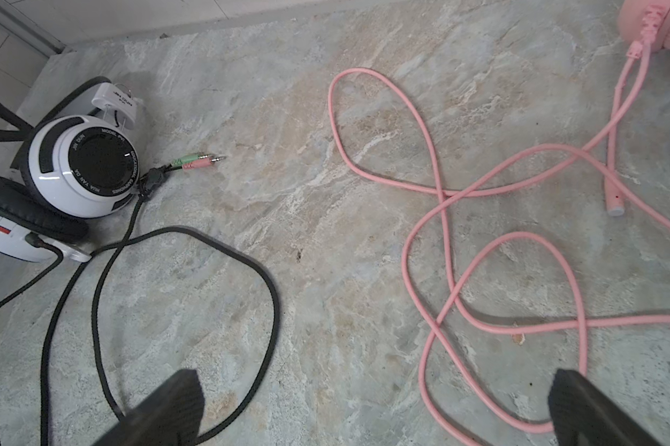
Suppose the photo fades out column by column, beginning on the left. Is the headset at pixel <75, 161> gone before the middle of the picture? yes
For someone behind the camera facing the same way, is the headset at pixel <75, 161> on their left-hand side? yes
